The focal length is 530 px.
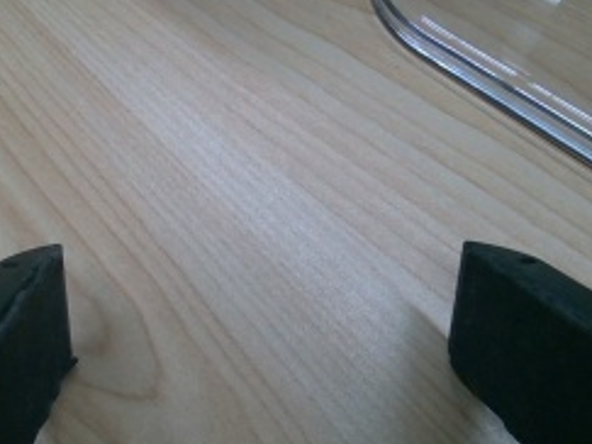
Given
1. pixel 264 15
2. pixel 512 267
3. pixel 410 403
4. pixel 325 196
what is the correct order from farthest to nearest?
pixel 264 15 > pixel 325 196 > pixel 410 403 > pixel 512 267

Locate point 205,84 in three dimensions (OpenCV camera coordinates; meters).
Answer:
(-0.024, -0.036, 0.137)

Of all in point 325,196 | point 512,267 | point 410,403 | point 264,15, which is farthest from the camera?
point 264,15

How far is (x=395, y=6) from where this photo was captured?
160 millimetres

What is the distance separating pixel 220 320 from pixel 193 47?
79 millimetres

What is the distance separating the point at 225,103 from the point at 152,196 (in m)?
0.033

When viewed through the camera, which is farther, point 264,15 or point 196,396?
point 264,15

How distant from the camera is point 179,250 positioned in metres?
0.112

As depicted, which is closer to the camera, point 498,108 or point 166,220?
point 166,220

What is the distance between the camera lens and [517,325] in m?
0.077

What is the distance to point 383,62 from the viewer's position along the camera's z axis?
0.148m

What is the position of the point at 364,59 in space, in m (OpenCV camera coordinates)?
(0.018, -0.044, 0.148)

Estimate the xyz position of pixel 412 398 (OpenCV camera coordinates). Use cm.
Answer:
(2.1, 3.3, 10.3)

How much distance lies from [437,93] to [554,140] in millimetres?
30

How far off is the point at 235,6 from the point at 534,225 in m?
0.099

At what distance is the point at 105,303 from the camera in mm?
104

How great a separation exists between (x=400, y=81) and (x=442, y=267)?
2.11 inches

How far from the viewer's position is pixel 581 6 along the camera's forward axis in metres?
0.168

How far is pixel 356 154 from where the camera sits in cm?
13.1

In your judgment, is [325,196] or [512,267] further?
[325,196]

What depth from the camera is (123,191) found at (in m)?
0.118

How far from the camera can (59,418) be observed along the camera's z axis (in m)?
0.091

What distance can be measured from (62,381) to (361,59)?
110 millimetres
